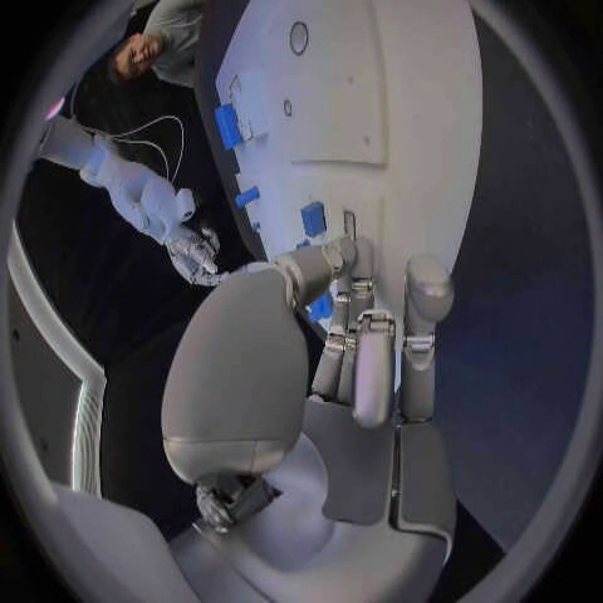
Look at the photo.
### Find the depth of the spot at pixel (175, 200).
283 millimeters

### Find the depth of the spot at pixel (439, 253).
87 millimeters

### Find the depth of the spot at pixel (251, 180).
250 millimeters

### Find the depth of the spot at pixel (214, 140).
332 millimeters

### Find the depth of the spot at pixel (446, 241).
79 millimeters

### Find the depth of the spot at pixel (383, 195).
99 millimeters

### What's the camera depth reading for the spot at pixel (293, 136)?
128 millimeters

